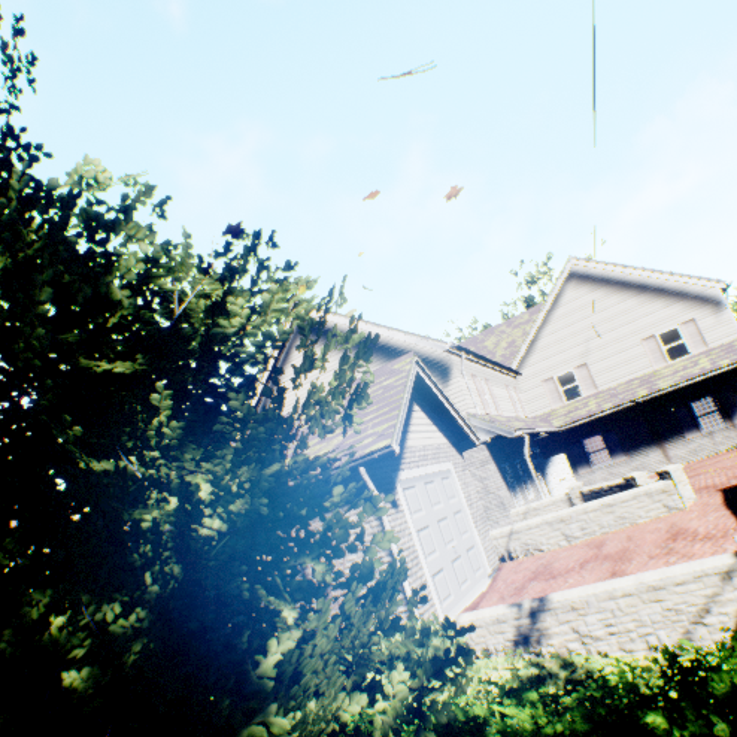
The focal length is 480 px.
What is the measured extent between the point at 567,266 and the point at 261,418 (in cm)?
2471

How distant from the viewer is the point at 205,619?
6.53 feet

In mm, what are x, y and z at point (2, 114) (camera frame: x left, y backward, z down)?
(1790, -2587, -1237)

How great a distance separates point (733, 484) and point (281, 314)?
42.6 feet

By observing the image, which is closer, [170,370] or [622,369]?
[170,370]

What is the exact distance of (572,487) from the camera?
46.2ft

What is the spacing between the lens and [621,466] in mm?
22090

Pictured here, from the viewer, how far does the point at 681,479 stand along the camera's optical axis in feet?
35.2

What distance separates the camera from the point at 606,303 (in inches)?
919

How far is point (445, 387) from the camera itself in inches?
652

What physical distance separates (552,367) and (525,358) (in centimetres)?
148

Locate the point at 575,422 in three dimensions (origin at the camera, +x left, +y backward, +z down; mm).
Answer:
(-10039, -22317, 2682)

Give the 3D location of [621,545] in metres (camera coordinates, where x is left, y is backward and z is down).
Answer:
(-5.77, -10.22, 4.04)

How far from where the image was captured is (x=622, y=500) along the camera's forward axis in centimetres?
1120

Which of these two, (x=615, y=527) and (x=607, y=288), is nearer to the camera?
(x=615, y=527)

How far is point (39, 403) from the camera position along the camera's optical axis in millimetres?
2109

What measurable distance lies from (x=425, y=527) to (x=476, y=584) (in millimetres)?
2353

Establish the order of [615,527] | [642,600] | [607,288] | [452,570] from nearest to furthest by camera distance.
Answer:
1. [642,600]
2. [452,570]
3. [615,527]
4. [607,288]

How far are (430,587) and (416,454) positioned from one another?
305cm

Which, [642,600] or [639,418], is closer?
[642,600]

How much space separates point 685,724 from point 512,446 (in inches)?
639

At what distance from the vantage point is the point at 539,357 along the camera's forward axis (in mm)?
24679

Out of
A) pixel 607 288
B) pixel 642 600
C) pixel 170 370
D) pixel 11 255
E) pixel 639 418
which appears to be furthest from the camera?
pixel 607 288
